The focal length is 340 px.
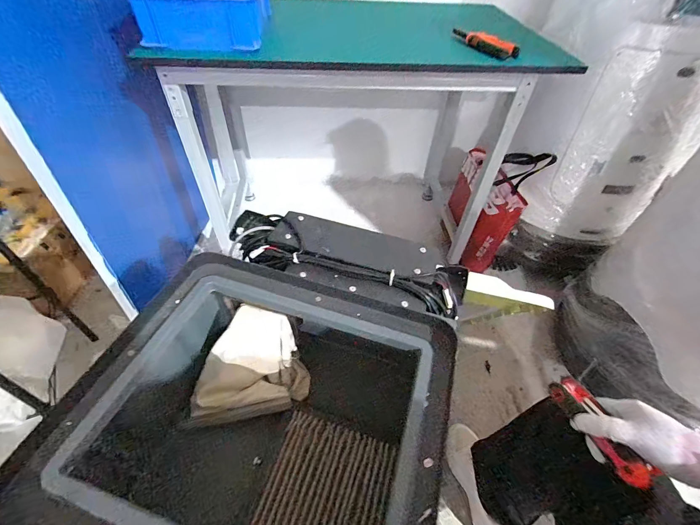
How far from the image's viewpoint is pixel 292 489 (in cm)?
46.1

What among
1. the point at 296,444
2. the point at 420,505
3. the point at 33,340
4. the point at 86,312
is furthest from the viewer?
the point at 86,312

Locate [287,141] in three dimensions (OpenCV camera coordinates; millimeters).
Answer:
(-289, -566, 1564)

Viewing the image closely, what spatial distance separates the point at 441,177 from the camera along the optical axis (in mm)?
1574

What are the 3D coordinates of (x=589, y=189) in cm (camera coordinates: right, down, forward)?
(80.0, -24.6, 112.2)

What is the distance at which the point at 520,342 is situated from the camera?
115.6 cm

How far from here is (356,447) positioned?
19.70 inches

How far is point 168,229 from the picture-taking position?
1241 millimetres

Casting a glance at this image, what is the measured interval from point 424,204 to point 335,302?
129.2 cm

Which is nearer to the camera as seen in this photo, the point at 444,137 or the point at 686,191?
the point at 686,191

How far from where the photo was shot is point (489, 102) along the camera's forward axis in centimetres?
148.4

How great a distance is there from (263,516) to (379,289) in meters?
0.334

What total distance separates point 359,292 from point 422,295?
0.091 metres

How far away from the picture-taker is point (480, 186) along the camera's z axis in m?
1.099

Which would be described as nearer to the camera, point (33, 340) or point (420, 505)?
point (420, 505)

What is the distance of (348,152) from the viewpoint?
1.639 m

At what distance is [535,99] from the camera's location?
1077mm

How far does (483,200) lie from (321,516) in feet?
3.281

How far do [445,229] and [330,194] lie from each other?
632 millimetres

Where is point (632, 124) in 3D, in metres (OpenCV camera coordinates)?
(0.803, -0.392, 0.955)

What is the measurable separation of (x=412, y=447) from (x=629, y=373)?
0.837 meters

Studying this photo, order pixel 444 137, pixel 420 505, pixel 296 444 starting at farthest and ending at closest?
pixel 444 137 → pixel 296 444 → pixel 420 505

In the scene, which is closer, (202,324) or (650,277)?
(202,324)
